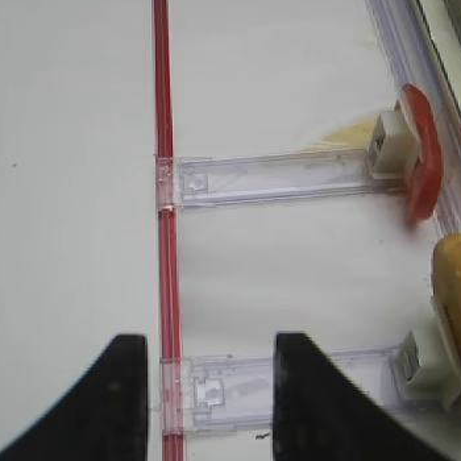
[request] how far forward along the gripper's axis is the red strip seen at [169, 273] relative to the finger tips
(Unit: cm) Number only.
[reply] 23.5
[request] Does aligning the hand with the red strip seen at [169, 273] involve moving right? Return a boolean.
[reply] False
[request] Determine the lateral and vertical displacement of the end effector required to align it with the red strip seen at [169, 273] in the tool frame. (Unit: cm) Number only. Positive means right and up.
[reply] (-2.0, -8.9)
